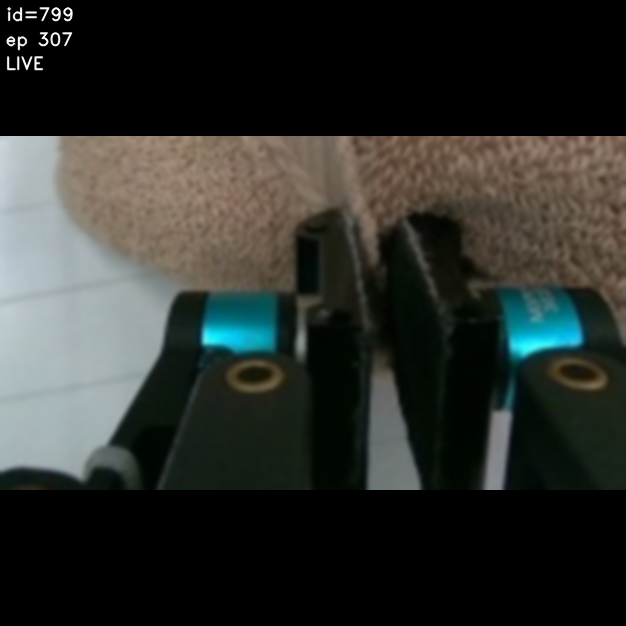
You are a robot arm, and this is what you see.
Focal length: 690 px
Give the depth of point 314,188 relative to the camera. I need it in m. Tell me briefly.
Maybe 0.102 m.
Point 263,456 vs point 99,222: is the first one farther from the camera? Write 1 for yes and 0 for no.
0
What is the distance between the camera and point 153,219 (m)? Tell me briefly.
0.111 m or so.
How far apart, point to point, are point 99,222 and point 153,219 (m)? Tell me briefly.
Around 0.024 m.
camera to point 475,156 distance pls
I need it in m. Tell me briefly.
Somewhere near 0.093 m.
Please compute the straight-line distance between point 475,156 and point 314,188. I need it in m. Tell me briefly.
About 0.024 m apart.
